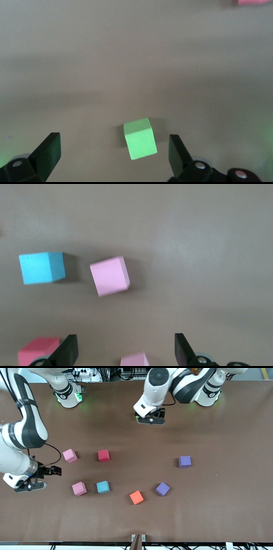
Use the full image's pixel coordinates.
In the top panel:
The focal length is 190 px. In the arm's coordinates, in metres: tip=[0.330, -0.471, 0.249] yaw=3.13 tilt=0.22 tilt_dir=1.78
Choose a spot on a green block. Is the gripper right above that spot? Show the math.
Green block: at (140, 138)
Spot straight below the gripper: (115, 68)
Error right in the picture ≈ 0.047 m
Error up in the picture ≈ -0.140 m
Picture right, in the arm's axes = (cos(yaw), sin(yaw)) = (cos(3.13), sin(3.13)) = (-1.000, 0.012)
Picture up, in the arm's axes = (-sin(yaw), cos(yaw)) = (-0.012, -1.000)
Move = error right × picture right + error up × picture up = 0.047 × (-1.000, 0.012) + (-0.140) × (-0.012, -1.000) = (-0.045, 0.141) m
New position = tip + move = (0.330, -0.471) + (-0.045, 0.141) = (0.285, -0.330) m
Distance to move = √((-0.045)² + 0.141²) = 0.148 m
Lined up (within 0.02 m)? 0.148 ≥ 0.02, so no
